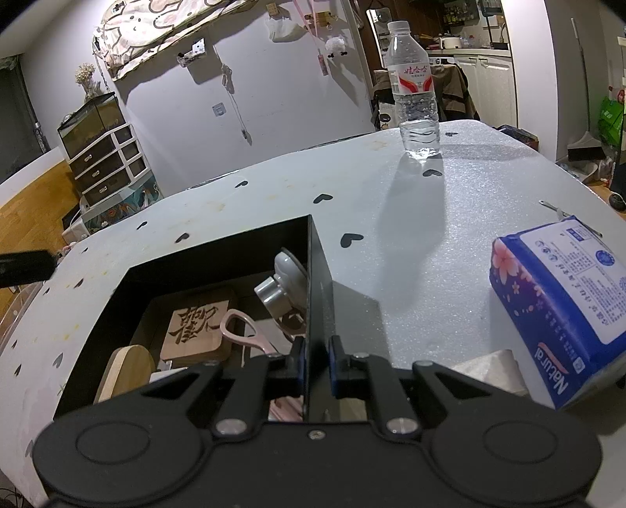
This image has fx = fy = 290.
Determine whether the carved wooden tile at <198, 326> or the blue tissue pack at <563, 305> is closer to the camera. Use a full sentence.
Comparing the carved wooden tile at <198, 326> and the blue tissue pack at <563, 305>, the smaller distance from the camera belongs to the blue tissue pack.
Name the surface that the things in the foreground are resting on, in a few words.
A white table with dark heart shapes
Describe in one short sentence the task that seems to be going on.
The gripper seems to be moving or handling a black open box of small items on a table.
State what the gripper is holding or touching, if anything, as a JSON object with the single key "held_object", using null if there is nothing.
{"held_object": "edge of the black open box"}
